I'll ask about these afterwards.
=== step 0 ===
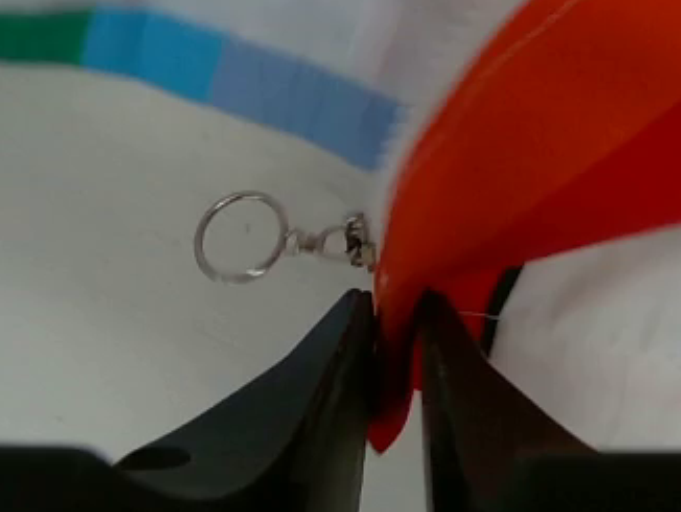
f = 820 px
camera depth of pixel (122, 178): 25.5cm.
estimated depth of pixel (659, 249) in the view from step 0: 23.0cm.
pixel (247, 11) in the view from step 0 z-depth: 22.5cm.
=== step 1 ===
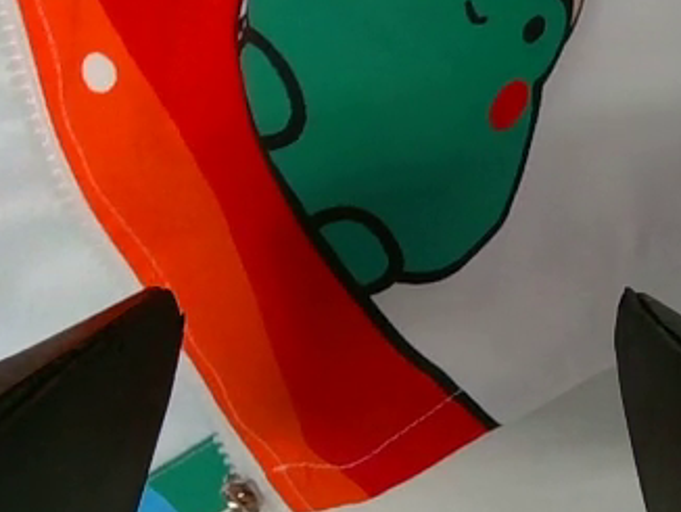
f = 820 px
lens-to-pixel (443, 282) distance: 20.3cm.
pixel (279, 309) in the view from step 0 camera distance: 26.4cm.
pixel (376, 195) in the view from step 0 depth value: 24.1cm.
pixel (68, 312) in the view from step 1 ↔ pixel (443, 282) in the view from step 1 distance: 10.2cm.
